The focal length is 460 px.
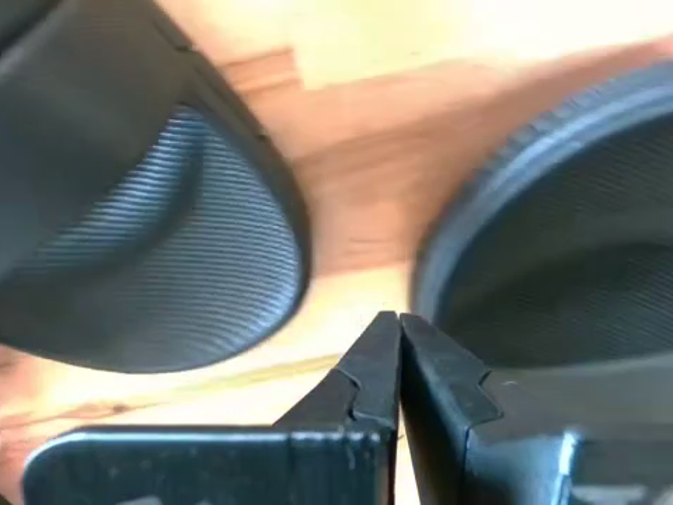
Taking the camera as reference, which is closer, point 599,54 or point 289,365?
point 599,54

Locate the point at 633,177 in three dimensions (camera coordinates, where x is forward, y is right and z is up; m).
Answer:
(0.101, 0.069, 0.018)

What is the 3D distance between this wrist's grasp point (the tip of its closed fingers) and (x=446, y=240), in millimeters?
26

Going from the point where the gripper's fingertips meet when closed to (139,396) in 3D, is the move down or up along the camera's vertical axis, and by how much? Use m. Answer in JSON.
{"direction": "down", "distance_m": 0.034}

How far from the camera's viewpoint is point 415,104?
11.9cm

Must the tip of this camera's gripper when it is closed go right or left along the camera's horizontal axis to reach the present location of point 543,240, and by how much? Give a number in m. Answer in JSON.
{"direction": "right", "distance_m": 0.037}

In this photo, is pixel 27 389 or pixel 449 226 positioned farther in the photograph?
pixel 27 389

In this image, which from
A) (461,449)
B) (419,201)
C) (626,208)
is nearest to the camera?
(461,449)

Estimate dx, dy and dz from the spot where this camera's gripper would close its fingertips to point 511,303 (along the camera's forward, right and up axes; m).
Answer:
(0.019, 0.033, 0.005)

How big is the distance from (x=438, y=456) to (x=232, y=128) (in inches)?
3.18

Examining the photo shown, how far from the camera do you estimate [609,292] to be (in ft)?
0.415

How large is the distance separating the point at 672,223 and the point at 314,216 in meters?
0.097

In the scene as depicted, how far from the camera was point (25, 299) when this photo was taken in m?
0.130

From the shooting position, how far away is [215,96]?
10.8cm

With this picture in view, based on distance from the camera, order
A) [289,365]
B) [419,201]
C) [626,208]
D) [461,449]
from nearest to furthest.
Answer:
[461,449] → [626,208] → [419,201] → [289,365]

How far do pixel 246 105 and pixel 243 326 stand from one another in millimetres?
58

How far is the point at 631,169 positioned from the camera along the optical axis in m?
0.099

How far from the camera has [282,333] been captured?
0.160 metres

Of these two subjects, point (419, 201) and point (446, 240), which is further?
point (419, 201)

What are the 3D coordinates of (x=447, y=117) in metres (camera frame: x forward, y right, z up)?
(0.121, 0.030, 0.037)

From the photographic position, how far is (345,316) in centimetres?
15.6

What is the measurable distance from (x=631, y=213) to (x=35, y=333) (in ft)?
0.551

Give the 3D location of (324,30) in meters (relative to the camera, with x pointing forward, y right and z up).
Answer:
(0.110, -0.003, 0.054)

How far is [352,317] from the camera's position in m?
0.157

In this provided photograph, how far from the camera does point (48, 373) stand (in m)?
0.169

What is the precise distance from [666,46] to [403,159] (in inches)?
2.89

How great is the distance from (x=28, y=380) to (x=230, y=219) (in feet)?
0.381
